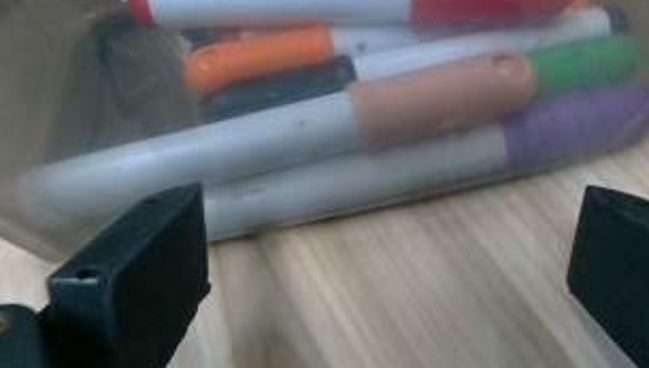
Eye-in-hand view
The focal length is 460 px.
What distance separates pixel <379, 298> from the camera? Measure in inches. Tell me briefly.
The camera sees pixel <379, 298> at a depth of 4.7 inches.
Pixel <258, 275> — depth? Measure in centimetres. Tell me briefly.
Pixel <258, 275> lies at roughly 12.8 centimetres from the camera.
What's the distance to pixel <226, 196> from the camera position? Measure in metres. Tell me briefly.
Relative to the camera, pixel <226, 196> sits at a depth of 0.133 metres.
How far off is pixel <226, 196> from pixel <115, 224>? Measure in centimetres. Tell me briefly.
From pixel <115, 224> to pixel <226, 196> it is 5.8 centimetres.
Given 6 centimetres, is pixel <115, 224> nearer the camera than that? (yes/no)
No
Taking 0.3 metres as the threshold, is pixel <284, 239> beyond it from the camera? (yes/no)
No
